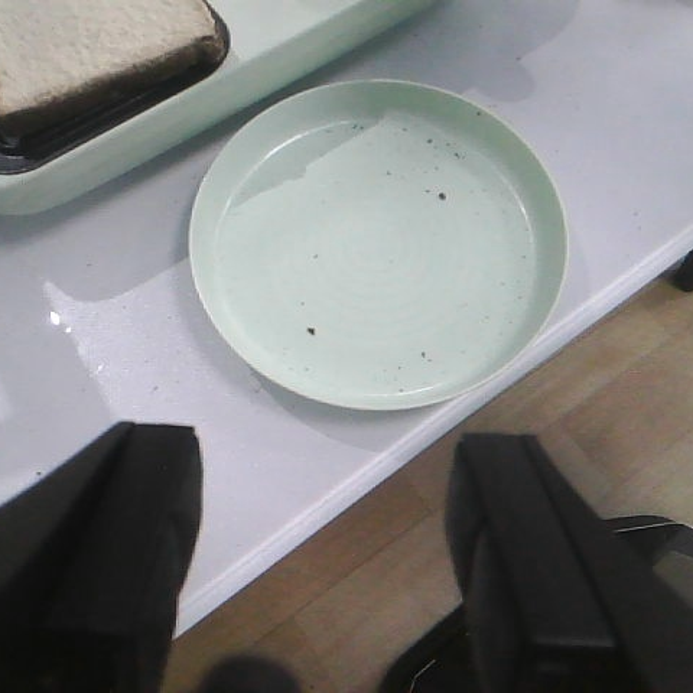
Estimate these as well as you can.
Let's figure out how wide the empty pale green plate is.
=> 7.2 in.
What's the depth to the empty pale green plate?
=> 14.3 in.
